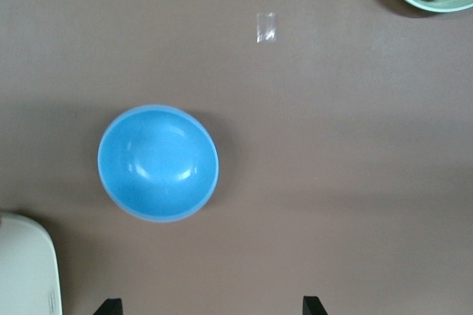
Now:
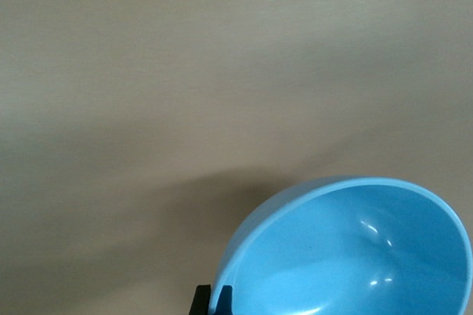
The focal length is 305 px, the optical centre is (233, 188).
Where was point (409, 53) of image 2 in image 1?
[331, 91]
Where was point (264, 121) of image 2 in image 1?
[239, 103]
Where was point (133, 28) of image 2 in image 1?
[185, 36]
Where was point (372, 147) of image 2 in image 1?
[299, 138]
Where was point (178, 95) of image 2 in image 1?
[197, 76]
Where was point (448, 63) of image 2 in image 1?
[353, 103]
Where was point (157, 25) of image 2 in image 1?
[197, 38]
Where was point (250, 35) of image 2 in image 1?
[243, 56]
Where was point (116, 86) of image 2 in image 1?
[167, 62]
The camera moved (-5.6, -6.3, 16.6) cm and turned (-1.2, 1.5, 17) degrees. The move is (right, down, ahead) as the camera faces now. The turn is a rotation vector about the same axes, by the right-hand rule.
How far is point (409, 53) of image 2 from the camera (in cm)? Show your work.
Match in image 1: (331, 91)
Lens distortion: small
Without the rotation = (331, 91) rotated by (1.2, -1.5, -17) degrees = (290, 61)
Parallax in x = 290 - 409 = -119 px
Pixels from centre = 290 - 233 = 57 px
Depth = (focal length * move right - pixels from centre * move ahead) / parallax = (305 * (-5.6) - 57 * 16.6) / (-119) = (-1708 - 946.2) / (-119) = -2654.2 / (-119) = 22.3 cm
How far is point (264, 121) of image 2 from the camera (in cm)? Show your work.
Match in image 1: (239, 103)
Lens distortion: small
Without the rotation = (239, 103) rotated by (1.2, -1.5, -17) degrees = (205, 99)
Parallax in x = 205 - 264 = -59 px
Pixels from centre = 205 - 233 = -28 px
Depth = (focal length * move right - pixels from centre * move ahead) / parallax = (305 * (-5.6) - (-28) * 16.6) / (-59) = (-1708 - (-464.8)) / (-59) = -1243.2 / (-59) = 21.1 cm
